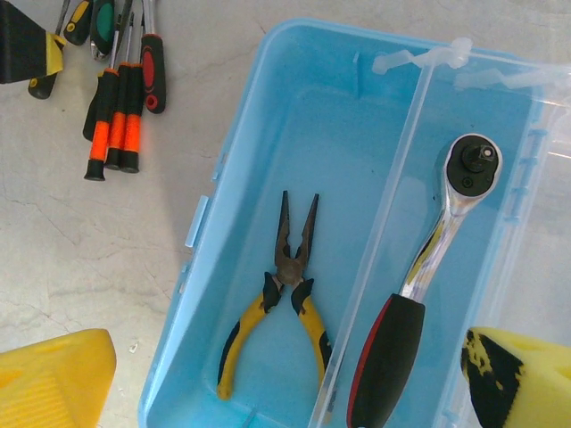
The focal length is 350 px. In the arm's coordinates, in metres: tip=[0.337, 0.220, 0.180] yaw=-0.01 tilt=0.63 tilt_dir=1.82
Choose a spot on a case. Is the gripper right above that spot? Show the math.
Case: pixel (268, 107)
Going straight down, the gripper lands at: (328, 296)
Gap right in the picture: about -0.033 m
Gap up in the picture: about 0.128 m
Picture right, in the arm's axes = (cos(yaw), sin(yaw)) = (cos(-0.01), sin(-0.01)) = (1.000, -0.010)
Picture up, in the arm's axes = (-sin(yaw), cos(yaw)) = (0.010, 1.000)
Move = gap right * picture right + gap up * picture up = -0.033 * (1.000, -0.010) + 0.128 * (0.010, 1.000) = (-0.032, 0.128) m
Target = tip + move = (0.337, 0.220) + (-0.032, 0.128) = (0.305, 0.348) m
Length of the move = sqrt((-0.032)^2 + 0.128^2) = 0.132 m
Lined up (within 0.02 m)? 0.132 >= 0.02, so no
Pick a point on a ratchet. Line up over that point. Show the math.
Ratchet: pixel (437, 259)
Going straight down, the gripper lands at: (328, 296)
Gap right in the picture: about 0.057 m
Gap up in the picture: about 0.025 m
Picture right, in the arm's axes = (cos(yaw), sin(yaw)) = (cos(-0.01), sin(-0.01)) = (1.000, -0.010)
Picture up, in the arm's axes = (-sin(yaw), cos(yaw)) = (0.010, 1.000)
Move = gap right * picture right + gap up * picture up = 0.057 * (1.000, -0.010) + 0.025 * (0.010, 1.000) = (0.057, 0.024) m
Target = tip + move = (0.337, 0.220) + (0.057, 0.024) = (0.394, 0.244) m
Length of the move = sqrt(0.057^2 + 0.024^2) = 0.062 m
Lined up before moving (within 0.02 m)? 0.062 >= 0.02, so no
